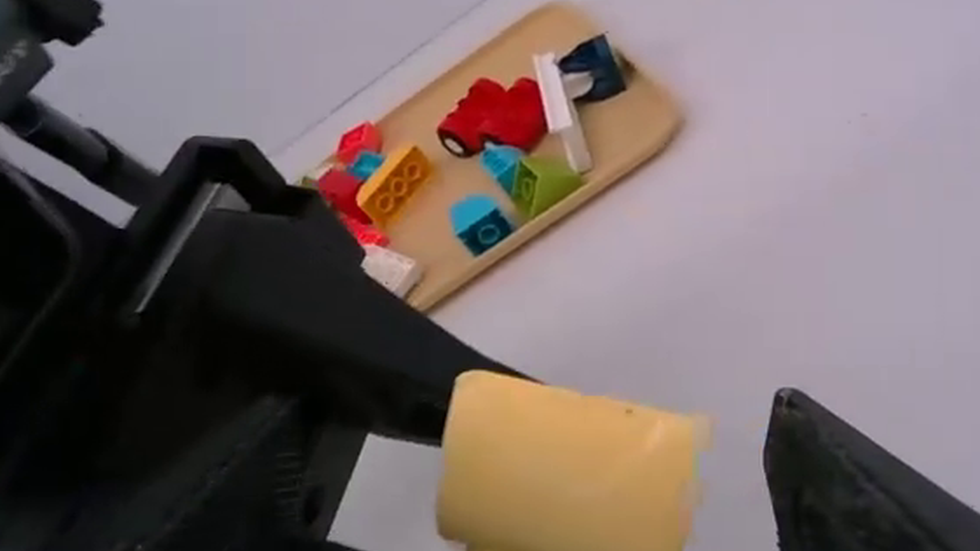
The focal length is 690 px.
1. Which way would a fan aimed from the paler yellow studded block at (407, 168) at the skewed block at (572, 482) push the air, left or right as seen by the camera?
Right.
2. If a flash went off at the camera, which object would its light reach last, the skewed block at (572, 482) or the car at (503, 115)?
The car.
3. Rotating the picture 90 degrees counterclockwise, which would sit farther right, the skewed block at (572, 482) or the car?
The skewed block.
4. To make the paler yellow studded block at (407, 168) bump the skewed block at (572, 482) by a sideways shove, should the shove go leftward or rightward, as the camera sees it?
Rightward.
